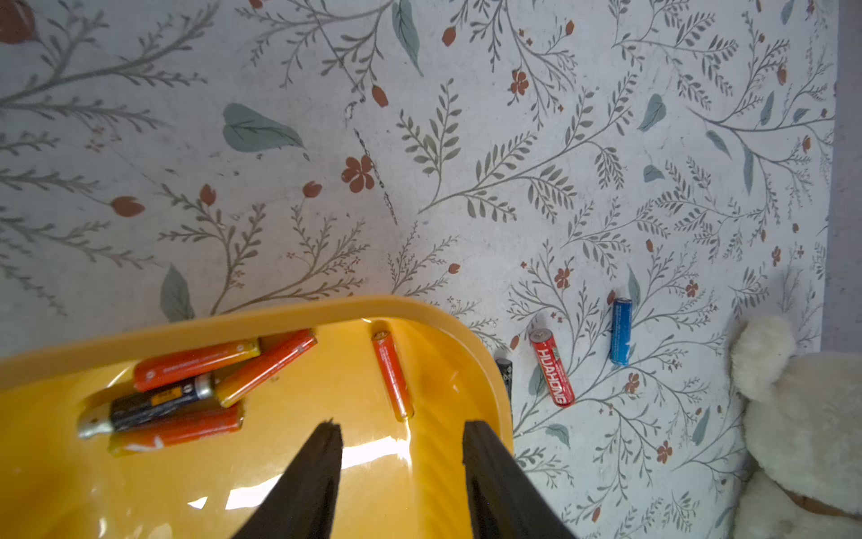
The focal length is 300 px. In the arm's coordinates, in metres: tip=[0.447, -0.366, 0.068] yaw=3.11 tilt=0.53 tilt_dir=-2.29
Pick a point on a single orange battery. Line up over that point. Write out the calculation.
Single orange battery: pixel (392, 373)
Where the gripper would land: (368, 364)
Gap right in the image ≈ 0.011 m
Gap up in the image ≈ -0.004 m
Image right, in the arm's axes = (cos(yaw), sin(yaw)) = (cos(3.11), sin(3.11)) = (-1.000, 0.032)
Image up, in the arm's axes = (-sin(yaw), cos(yaw)) = (-0.032, -1.000)
Move = gap right × image right + gap up × image up = 0.011 × (-1.000, 0.032) + (-0.004) × (-0.032, -1.000) = (-0.011, 0.004) m
Goal = tip + move = (0.447, -0.366) + (-0.011, 0.004) = (0.436, -0.362) m
Length of the move = √((-0.011)² + 0.004²) = 0.012 m
Already lined up (within 0.02 m)? 0.012 < 0.02, so yes
